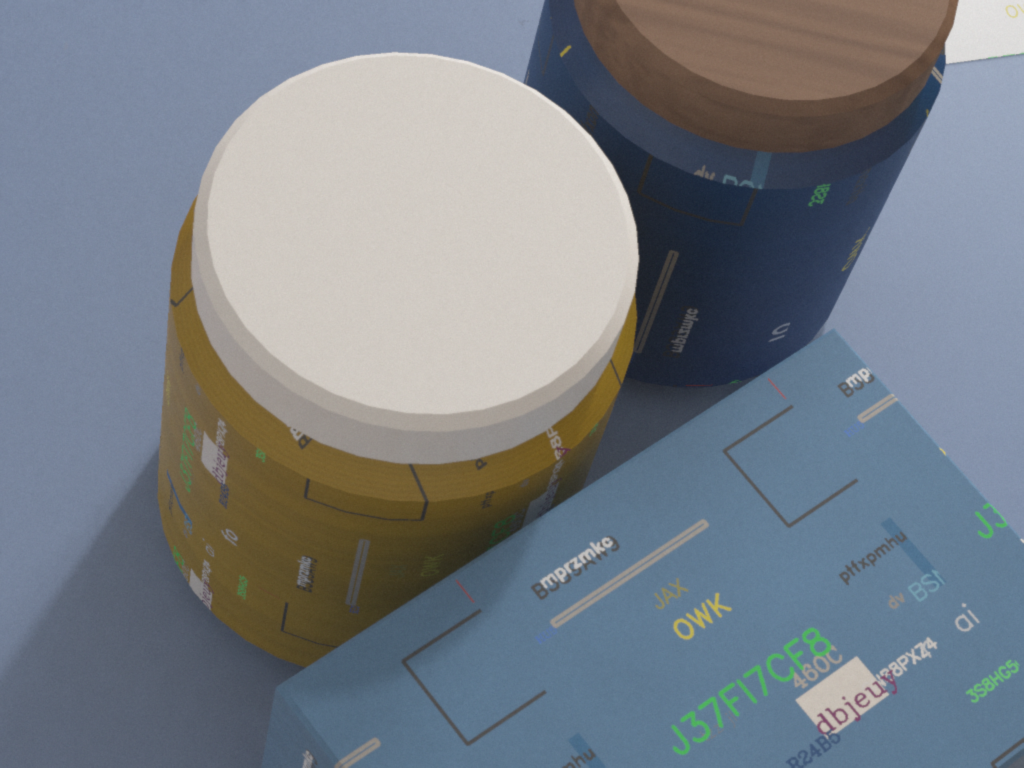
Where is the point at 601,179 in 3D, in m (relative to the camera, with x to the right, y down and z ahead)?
(0.015, -0.034, 0.430)

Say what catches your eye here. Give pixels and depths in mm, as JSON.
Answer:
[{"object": "jar", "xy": [385, 341], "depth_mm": 409}]

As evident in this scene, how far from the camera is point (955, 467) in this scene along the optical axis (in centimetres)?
44.1

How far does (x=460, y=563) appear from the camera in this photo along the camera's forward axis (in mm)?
444

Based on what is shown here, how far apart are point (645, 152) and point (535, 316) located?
0.057 metres

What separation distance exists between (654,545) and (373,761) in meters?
0.060

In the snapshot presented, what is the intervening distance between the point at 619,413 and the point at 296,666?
0.086m

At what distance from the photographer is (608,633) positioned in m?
0.416

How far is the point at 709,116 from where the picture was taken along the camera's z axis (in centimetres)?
44.9

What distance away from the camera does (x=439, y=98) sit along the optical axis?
0.434 meters

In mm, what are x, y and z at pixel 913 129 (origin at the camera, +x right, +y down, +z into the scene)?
(72, -46, 470)

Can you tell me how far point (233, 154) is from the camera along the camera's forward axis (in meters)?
0.422

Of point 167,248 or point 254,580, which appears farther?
point 167,248

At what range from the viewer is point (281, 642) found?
18.67 inches

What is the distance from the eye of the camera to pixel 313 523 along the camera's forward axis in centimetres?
43.1

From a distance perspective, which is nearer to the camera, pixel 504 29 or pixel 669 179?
pixel 669 179

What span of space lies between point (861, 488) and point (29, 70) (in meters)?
0.208

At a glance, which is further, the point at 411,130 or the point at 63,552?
the point at 63,552
